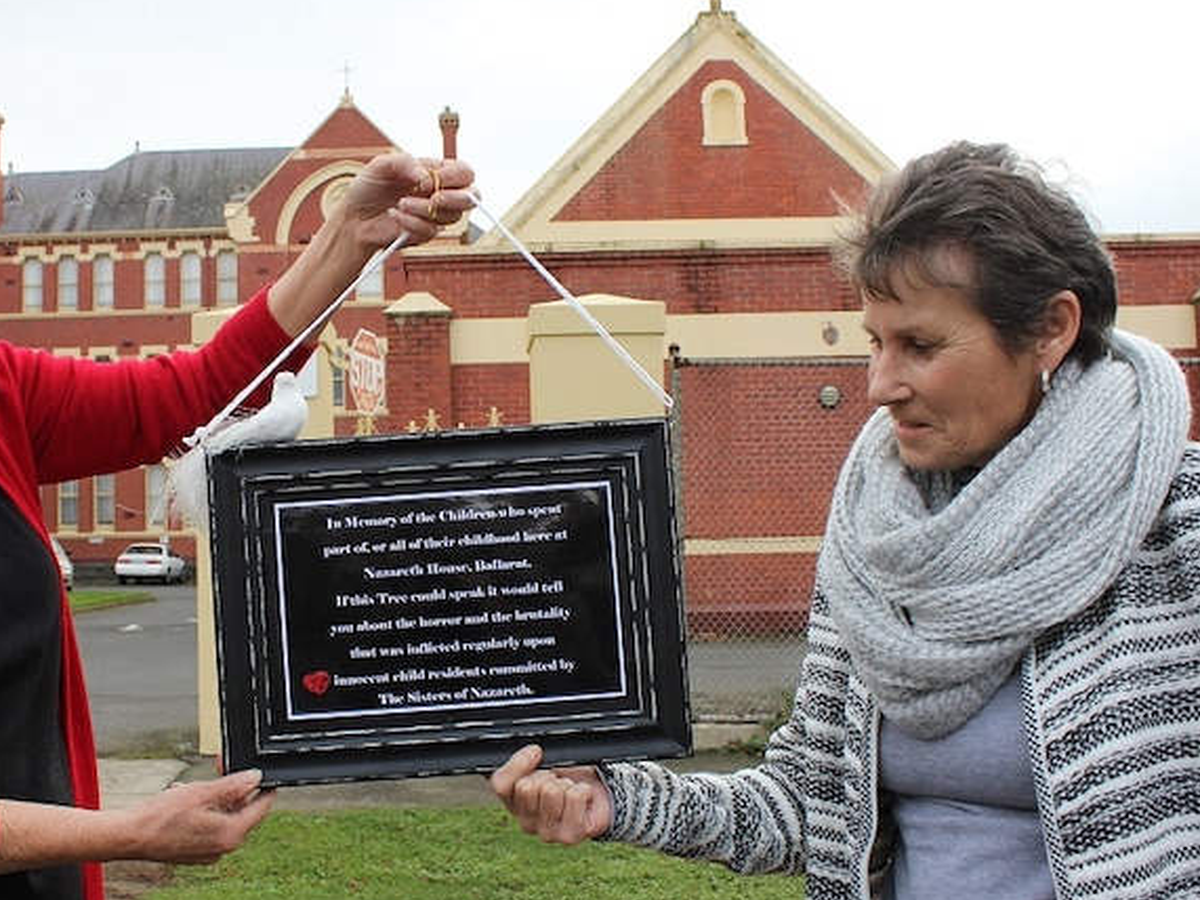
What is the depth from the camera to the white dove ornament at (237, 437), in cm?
198.0
